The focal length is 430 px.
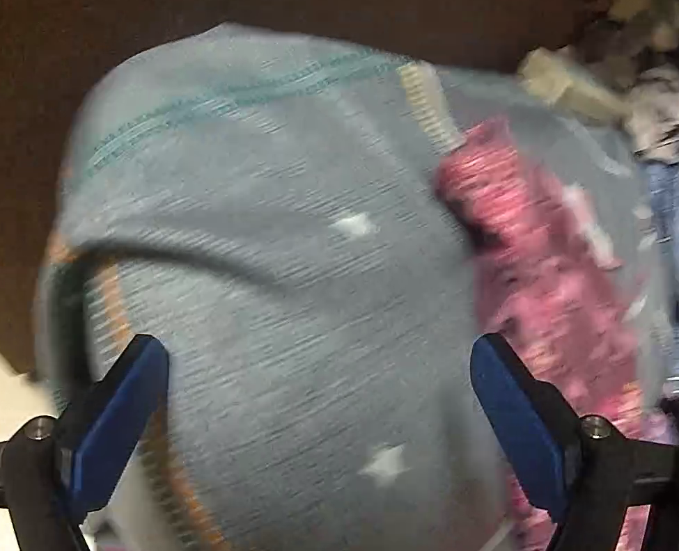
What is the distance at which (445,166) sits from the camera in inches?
7.08

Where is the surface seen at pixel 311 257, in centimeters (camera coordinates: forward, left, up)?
(14.7, 1.0, 0.6)

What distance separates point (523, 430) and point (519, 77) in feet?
1.172

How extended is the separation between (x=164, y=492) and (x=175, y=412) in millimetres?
25

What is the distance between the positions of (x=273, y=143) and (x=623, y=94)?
1.307 feet

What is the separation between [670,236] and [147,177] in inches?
15.82

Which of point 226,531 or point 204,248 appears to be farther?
point 204,248

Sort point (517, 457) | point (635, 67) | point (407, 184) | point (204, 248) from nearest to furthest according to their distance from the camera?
point (517, 457)
point (204, 248)
point (407, 184)
point (635, 67)

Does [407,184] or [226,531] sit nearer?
[226,531]

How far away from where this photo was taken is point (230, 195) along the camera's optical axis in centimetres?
14.7

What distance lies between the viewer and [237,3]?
0.205 meters

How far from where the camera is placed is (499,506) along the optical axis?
0.140m

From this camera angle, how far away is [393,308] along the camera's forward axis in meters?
0.151

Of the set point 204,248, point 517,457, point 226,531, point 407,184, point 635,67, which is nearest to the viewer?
point 517,457

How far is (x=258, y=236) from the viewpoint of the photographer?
0.468ft

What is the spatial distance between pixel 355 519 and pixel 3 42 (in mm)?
282

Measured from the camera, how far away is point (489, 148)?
0.594 feet

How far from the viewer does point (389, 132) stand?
0.188 metres

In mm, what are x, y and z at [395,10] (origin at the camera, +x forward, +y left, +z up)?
(250, -40, 178)

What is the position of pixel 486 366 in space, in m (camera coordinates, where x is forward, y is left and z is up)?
(0.102, -0.037, -0.024)

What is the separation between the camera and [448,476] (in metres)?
0.134

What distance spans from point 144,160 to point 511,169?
154mm

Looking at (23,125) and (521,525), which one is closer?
(521,525)
